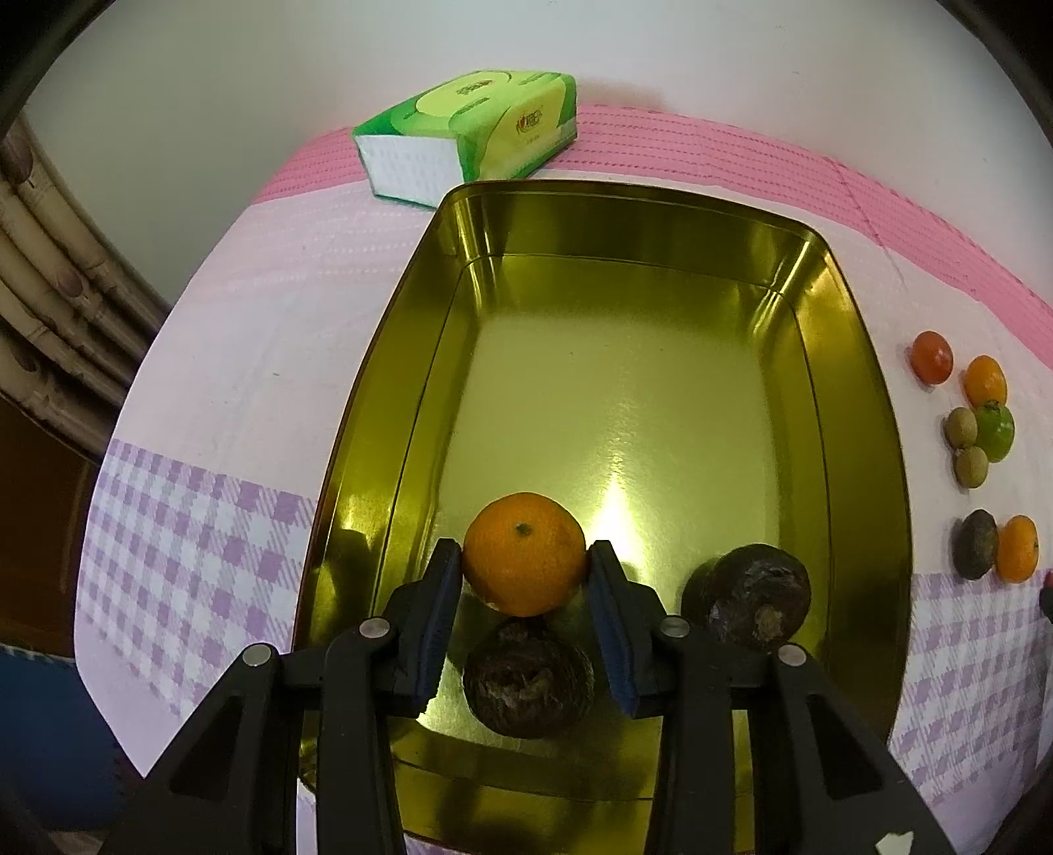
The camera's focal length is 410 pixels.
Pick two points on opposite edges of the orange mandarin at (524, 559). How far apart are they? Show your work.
Real span ≈ 3.7 cm
Opposite edges: (524, 492), (524, 616)
Span in pixels = 616 - 492 = 124 px
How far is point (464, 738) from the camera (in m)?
0.12
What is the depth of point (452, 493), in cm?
15.0
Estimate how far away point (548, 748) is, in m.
0.11
